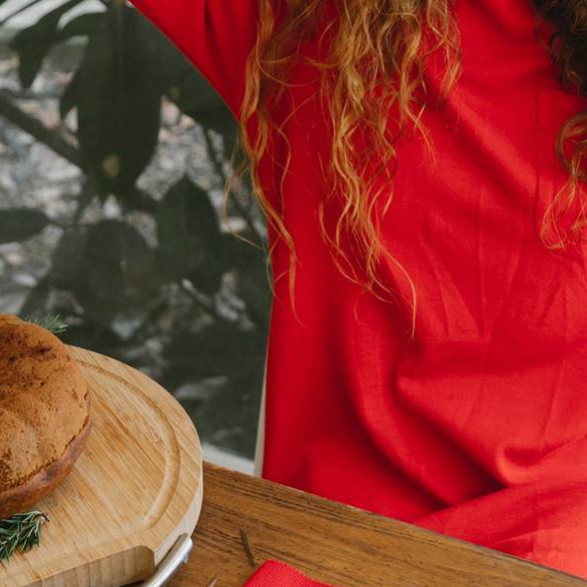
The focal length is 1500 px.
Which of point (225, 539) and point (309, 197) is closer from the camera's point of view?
point (225, 539)

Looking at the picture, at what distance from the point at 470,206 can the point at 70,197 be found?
3.93 ft

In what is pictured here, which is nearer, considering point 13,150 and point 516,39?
point 516,39

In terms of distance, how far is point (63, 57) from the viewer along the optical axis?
2464 mm

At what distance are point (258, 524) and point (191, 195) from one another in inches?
53.0

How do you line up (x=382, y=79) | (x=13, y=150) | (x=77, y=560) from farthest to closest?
1. (x=13, y=150)
2. (x=382, y=79)
3. (x=77, y=560)

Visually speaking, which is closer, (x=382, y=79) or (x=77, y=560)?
(x=77, y=560)

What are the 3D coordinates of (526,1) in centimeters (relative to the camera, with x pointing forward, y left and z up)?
(150, -24, 30)

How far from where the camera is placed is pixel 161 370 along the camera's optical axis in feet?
8.84

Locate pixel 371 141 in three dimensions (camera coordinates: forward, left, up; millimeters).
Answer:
(1530, -80, 156)

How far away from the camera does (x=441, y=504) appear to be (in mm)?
1586

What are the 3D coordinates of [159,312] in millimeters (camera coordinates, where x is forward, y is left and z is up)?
(2646, 234, -34)

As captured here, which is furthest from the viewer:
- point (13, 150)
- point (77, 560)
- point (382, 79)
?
point (13, 150)

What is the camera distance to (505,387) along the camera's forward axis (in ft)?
5.12

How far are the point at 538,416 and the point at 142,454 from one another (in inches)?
19.8

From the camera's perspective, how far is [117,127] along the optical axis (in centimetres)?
250

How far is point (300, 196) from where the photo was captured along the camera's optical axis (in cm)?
160

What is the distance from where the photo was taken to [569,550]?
147cm

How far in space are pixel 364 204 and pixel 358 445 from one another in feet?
0.88

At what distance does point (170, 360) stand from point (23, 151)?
1.47 ft

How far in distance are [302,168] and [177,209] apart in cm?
96

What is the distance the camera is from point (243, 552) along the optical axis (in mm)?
1189

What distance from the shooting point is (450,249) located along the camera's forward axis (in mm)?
1540
